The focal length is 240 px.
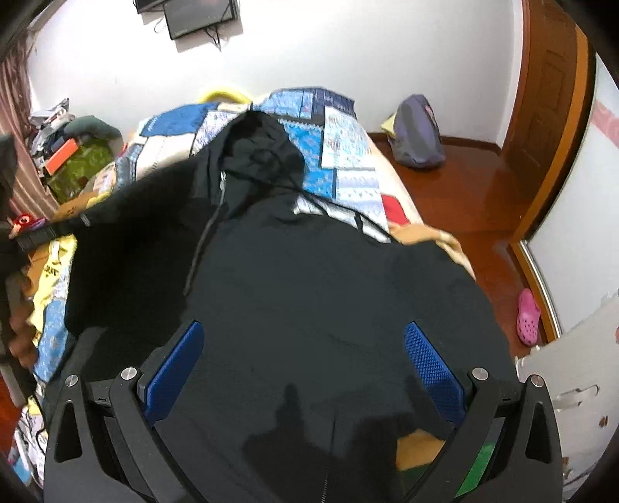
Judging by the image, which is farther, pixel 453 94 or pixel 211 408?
pixel 453 94

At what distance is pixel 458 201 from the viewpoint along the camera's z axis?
3.401ft

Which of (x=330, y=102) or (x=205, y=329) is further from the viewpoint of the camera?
(x=330, y=102)

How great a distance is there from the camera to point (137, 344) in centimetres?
21.5

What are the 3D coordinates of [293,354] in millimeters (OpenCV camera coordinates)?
(-8, 91, 209)

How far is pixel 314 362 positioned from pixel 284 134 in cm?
38.9

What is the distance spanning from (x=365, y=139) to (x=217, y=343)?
555 millimetres

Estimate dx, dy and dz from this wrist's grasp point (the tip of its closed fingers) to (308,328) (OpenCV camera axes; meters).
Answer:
(0.005, 0.033, 0.097)

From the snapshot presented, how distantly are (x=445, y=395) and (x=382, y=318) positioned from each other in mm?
165

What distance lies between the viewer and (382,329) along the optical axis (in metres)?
0.218

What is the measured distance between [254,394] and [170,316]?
5.42 inches

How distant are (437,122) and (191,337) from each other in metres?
1.832

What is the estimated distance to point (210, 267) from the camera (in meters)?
0.281

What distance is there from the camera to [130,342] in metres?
0.214

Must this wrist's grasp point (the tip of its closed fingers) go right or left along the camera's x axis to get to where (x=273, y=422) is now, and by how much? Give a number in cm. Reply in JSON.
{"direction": "left", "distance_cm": 2.5}

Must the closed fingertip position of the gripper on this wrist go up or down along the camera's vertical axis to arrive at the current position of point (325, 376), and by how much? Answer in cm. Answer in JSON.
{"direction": "down", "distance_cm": 6.9}

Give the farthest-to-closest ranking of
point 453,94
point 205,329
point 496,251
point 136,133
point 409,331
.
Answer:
point 453,94
point 496,251
point 136,133
point 205,329
point 409,331

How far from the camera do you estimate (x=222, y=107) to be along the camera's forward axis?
0.635 m

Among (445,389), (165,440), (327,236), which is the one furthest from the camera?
(327,236)

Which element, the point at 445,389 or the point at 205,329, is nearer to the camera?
the point at 445,389

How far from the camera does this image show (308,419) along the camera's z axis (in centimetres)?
16.6

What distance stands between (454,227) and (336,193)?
83.8 cm

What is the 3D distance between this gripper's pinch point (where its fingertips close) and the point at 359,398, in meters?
0.107

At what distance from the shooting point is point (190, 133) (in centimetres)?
56.9

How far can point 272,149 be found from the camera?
0.368m

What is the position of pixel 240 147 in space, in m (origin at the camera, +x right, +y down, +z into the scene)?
(-0.120, -0.213, 0.421)

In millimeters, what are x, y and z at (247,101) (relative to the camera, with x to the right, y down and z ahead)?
(-324, -930, 1180)
